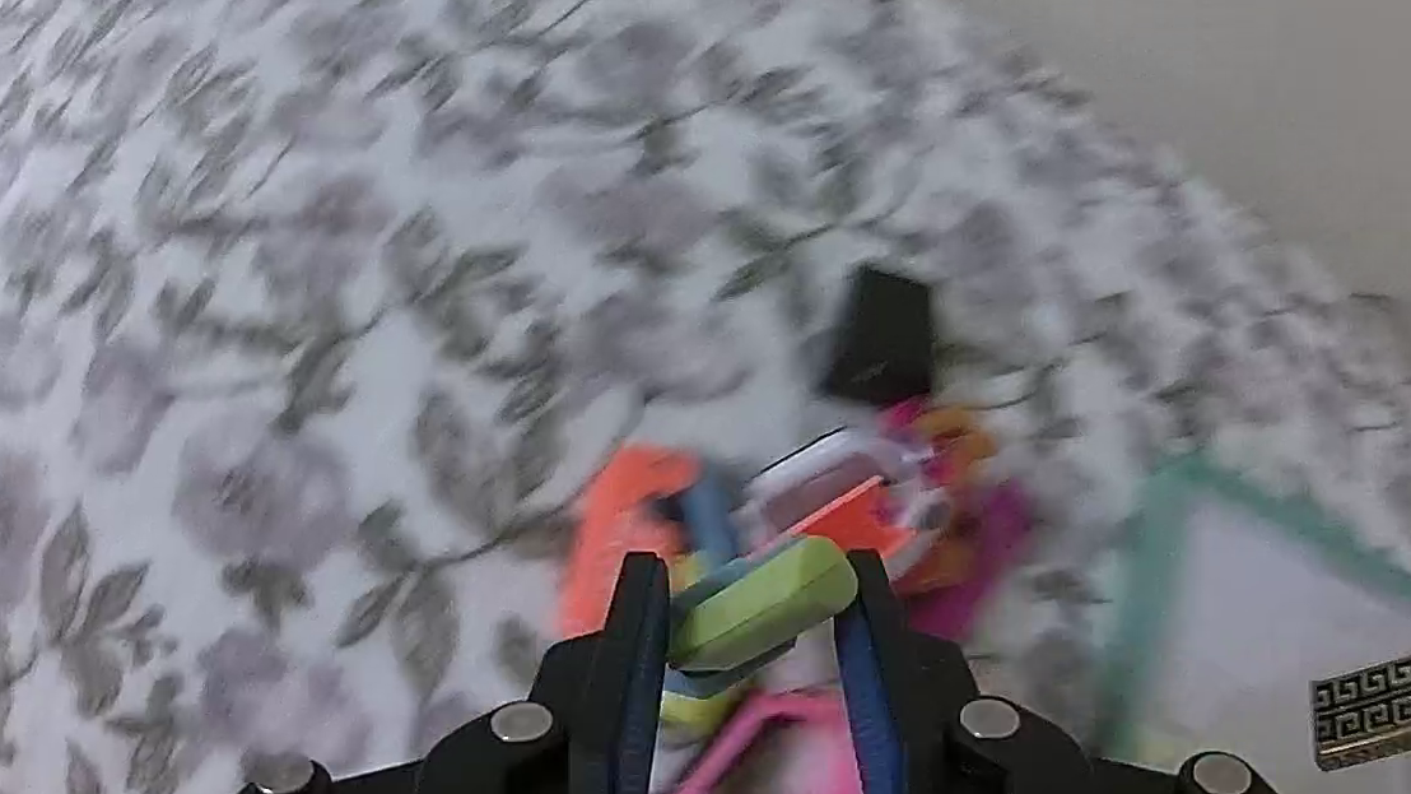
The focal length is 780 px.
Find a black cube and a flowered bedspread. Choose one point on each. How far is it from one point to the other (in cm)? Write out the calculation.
Black cube: pixel (881, 339), depth ≈ 28.8 cm
Flowered bedspread: pixel (238, 288), depth ≈ 27.8 cm
Gap across the image ≈ 26.4 cm
Depth gap = 28.8 − 27.8 = 1.0 cm
Straight-line distance = √(gap across the image² + depth gap²) = √(26.4² + 1.0²) = 26.4 cm
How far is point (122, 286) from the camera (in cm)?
26.6
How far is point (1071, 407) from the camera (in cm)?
32.3
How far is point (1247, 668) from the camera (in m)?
0.269
